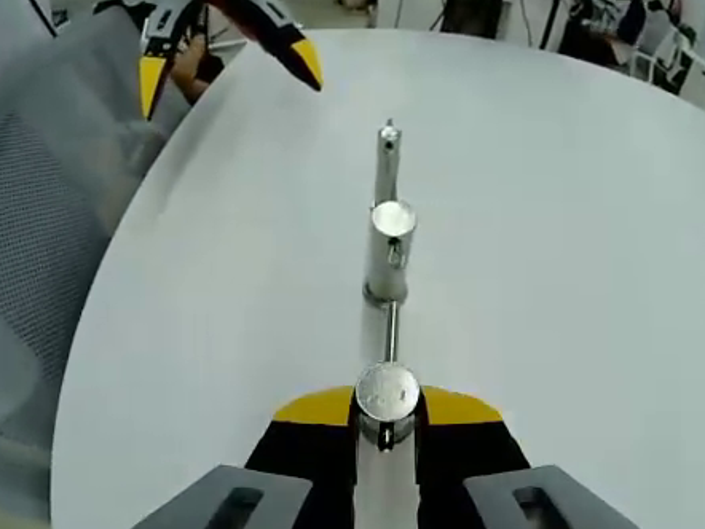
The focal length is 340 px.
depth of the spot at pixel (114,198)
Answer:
263 mm
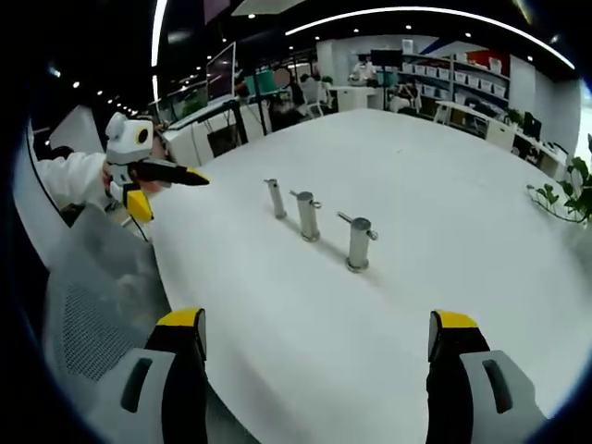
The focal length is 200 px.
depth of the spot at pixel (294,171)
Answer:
419 mm
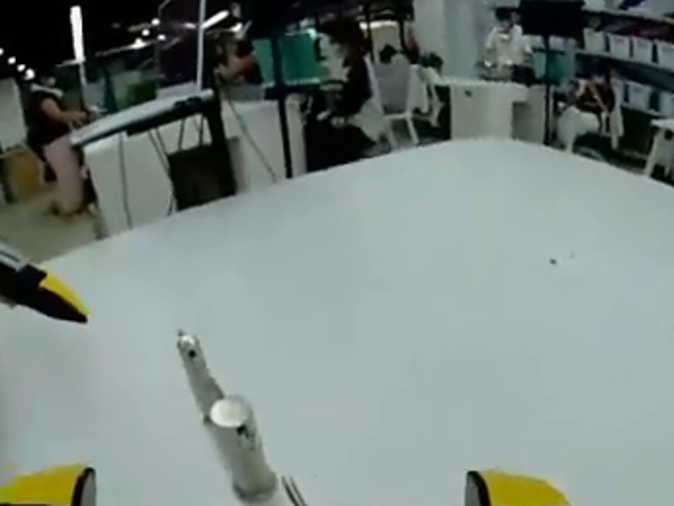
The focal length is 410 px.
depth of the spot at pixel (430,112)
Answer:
3484 mm
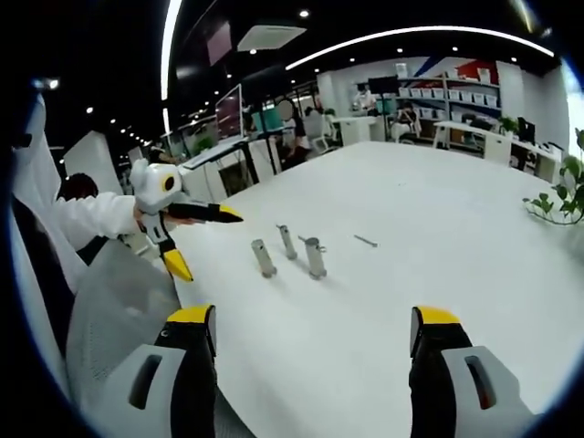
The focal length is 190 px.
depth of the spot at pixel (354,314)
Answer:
218 mm
